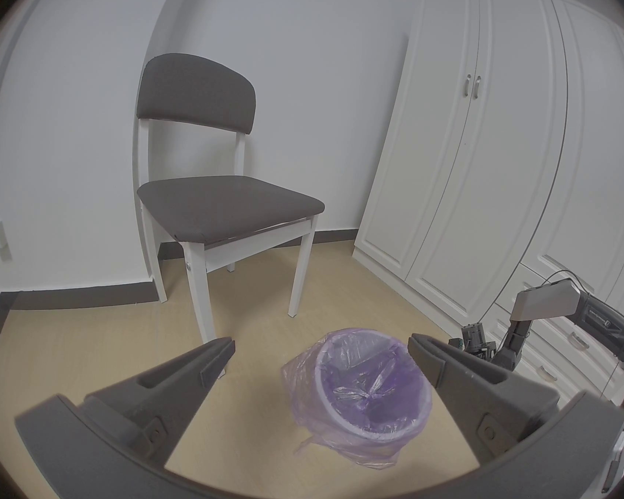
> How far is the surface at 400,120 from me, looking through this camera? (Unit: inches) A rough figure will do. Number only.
32
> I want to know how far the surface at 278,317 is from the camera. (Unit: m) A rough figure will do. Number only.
0.68
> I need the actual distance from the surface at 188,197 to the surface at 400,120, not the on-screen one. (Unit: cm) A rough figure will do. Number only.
100
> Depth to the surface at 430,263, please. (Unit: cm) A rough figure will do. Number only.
79
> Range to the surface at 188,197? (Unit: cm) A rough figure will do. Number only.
33
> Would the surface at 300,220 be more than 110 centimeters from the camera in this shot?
No
